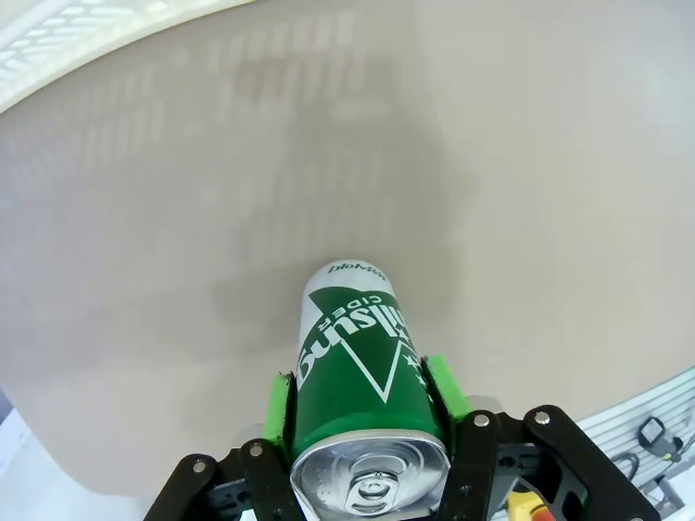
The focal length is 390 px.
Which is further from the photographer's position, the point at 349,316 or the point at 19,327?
the point at 19,327

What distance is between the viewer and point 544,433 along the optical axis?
0.093 m

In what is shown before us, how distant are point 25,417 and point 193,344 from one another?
0.614ft

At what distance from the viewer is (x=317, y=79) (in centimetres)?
17.2

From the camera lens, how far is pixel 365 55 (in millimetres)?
170

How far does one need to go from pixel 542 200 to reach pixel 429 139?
0.079m

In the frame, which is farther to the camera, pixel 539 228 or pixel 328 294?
pixel 539 228

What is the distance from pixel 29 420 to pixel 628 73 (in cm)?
50.4

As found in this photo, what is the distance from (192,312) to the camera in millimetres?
209

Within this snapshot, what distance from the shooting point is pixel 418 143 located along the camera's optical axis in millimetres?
189

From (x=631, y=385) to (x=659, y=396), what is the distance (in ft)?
1.031

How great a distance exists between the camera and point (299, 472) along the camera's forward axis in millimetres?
99

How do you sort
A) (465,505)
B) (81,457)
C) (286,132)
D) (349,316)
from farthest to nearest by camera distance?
(81,457), (286,132), (349,316), (465,505)

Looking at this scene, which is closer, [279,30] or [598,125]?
[279,30]

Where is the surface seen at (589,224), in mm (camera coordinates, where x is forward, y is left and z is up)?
(217, -160, 29)

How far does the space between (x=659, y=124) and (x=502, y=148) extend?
139 mm

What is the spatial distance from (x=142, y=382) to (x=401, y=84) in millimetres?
231

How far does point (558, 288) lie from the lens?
231mm

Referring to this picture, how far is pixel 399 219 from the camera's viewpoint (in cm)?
20.3

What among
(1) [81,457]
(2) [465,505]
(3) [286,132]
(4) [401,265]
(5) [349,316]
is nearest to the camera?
(2) [465,505]

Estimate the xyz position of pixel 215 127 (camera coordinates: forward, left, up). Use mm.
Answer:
(175, 60, 68)

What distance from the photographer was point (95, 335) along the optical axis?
20.9 cm

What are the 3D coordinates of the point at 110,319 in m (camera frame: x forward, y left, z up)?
(0.206, 0.136, -0.030)
